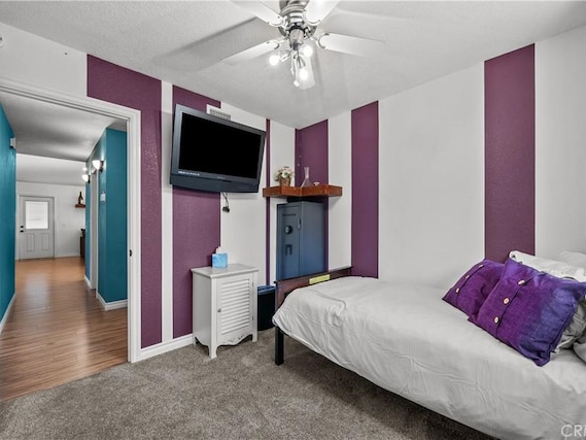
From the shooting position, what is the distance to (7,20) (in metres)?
1.81

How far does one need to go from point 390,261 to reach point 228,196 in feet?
6.06

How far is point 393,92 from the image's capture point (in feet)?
8.88

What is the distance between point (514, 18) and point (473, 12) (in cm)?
29

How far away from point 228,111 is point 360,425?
9.81ft

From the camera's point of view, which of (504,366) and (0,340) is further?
(0,340)

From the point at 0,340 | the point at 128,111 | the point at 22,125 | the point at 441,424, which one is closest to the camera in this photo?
the point at 441,424

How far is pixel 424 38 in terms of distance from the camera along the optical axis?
191 centimetres

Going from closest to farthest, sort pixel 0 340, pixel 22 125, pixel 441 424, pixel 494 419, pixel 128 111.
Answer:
pixel 494 419 < pixel 441 424 < pixel 128 111 < pixel 0 340 < pixel 22 125

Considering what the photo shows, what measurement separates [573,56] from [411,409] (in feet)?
8.32

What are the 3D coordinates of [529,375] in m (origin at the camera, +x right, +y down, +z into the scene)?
(0.98, 0.65, 1.14)

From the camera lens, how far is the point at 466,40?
6.36 ft

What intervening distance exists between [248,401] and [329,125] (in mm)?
2915

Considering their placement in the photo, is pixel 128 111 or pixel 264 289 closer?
pixel 128 111

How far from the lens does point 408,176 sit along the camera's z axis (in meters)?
2.66

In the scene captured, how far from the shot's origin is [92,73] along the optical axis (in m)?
2.19

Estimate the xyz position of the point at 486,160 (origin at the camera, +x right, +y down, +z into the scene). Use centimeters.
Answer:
(154, -48, 220)

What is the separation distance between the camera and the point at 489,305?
1496 mm

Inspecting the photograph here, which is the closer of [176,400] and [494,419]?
[494,419]

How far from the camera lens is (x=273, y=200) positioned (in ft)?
11.6

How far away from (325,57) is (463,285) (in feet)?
6.43

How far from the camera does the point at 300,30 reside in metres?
1.55

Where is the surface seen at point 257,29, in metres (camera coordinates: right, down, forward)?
(-0.23, -1.27, 1.87)
